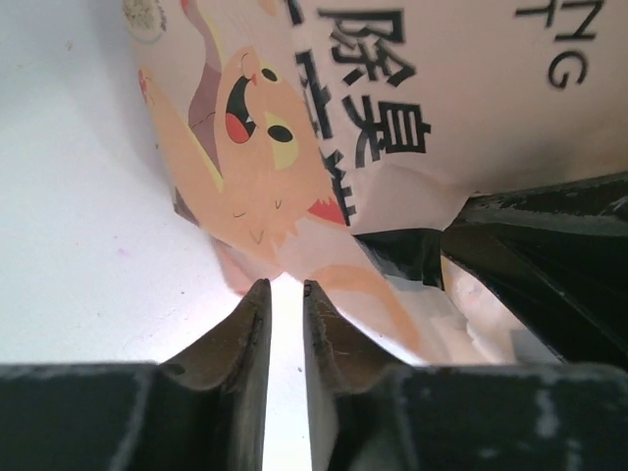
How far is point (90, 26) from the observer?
0.254 metres

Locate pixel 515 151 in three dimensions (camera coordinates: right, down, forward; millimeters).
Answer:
(51, -21, 110)

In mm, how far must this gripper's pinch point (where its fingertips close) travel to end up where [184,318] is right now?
182

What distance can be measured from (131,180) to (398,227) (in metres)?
0.204

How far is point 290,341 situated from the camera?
1.139 ft

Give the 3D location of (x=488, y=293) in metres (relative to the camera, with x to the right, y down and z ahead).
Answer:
(0.053, 0.018, 0.131)

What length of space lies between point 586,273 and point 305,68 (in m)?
0.088

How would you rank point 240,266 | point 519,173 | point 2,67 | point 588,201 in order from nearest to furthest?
point 588,201 → point 519,173 → point 2,67 → point 240,266

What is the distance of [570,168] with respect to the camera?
106mm

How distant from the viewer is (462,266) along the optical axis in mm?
132

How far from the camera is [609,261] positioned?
9.3 cm

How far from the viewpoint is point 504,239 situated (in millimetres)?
116

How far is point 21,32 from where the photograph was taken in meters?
0.238

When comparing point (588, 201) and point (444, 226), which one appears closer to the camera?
point (588, 201)

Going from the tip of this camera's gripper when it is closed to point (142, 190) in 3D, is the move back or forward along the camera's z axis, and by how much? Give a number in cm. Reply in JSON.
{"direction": "forward", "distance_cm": 13.1}

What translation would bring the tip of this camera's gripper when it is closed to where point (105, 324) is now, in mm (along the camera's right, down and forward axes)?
(-133, 42, 130)

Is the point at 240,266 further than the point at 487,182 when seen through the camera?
Yes

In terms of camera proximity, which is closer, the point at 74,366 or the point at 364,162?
the point at 74,366

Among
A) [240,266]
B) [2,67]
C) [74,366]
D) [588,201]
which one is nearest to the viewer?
[74,366]

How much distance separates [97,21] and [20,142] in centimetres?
9.0

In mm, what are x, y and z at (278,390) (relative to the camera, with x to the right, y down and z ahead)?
(-30, 128, 348)

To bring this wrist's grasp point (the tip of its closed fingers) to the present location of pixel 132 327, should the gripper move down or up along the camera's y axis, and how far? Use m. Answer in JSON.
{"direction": "down", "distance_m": 0.046}

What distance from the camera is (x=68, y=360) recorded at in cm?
27.1

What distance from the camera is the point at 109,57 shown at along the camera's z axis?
0.856 ft

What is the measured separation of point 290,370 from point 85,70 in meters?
0.267

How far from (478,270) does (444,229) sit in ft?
0.055
